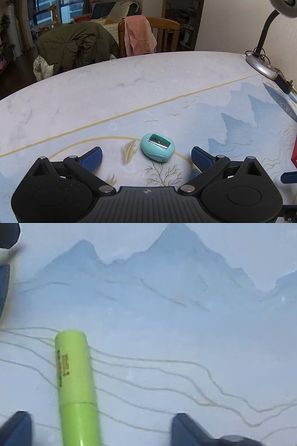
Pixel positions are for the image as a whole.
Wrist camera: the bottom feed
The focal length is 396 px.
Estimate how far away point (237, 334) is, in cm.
21.4
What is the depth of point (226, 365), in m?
0.203
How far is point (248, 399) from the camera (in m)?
0.192
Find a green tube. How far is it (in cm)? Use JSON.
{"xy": [80, 417], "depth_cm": 17.2}
